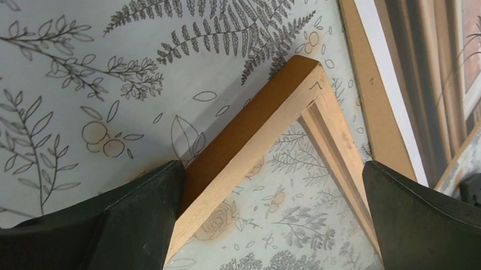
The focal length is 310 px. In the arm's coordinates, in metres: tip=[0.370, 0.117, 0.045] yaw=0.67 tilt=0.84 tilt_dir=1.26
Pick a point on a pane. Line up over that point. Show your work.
Pane: at (279, 243)
Spot straight below the gripper: (258, 153)
Gap right in the image ≈ 0.033 m
Gap up in the image ≈ -0.102 m
Image right, in the arm's axes = (cos(yaw), sin(yaw)) = (cos(0.67), sin(0.67)) = (0.784, 0.621)
Image up, in the arm's axes = (-sin(yaw), cos(yaw)) = (-0.621, 0.784)
Move = gap right · image right + gap up · image up = 0.033 · (0.784, 0.621) + (-0.102) · (-0.621, 0.784) = (0.089, -0.059) m
Goal = tip + move = (0.370, 0.117) + (0.089, -0.059) = (0.459, 0.058) m
Distance to move = √(0.089² + (-0.059)²) = 0.107 m
Lined up before the move (within 0.02 m)? 0.107 ≥ 0.02, so no
